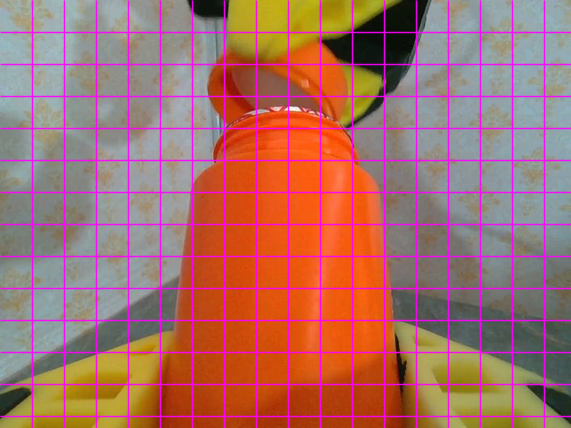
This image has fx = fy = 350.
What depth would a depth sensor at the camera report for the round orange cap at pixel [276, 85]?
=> 11.5 cm
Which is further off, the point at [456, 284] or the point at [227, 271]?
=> the point at [456, 284]
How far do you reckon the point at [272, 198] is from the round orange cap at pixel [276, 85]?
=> 5.8 cm
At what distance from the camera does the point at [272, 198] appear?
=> 7.2 cm
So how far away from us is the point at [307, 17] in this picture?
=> 10.5 cm
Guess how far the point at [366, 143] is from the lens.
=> 62.7 cm
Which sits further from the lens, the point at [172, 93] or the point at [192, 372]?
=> the point at [172, 93]
